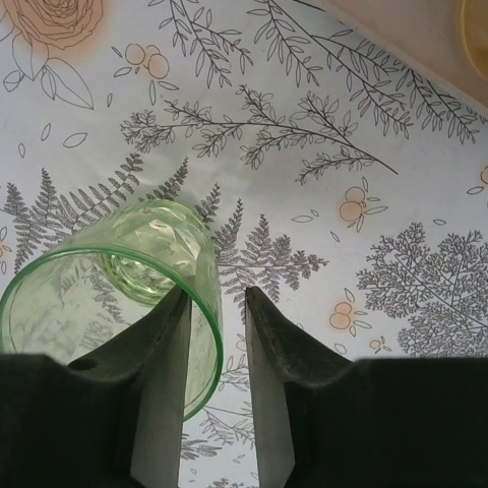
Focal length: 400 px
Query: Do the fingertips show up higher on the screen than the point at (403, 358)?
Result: Yes
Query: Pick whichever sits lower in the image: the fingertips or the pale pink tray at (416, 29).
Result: The fingertips
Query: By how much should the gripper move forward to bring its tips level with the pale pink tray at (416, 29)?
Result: Approximately 3.0 inches
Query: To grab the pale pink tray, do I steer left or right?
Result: Right
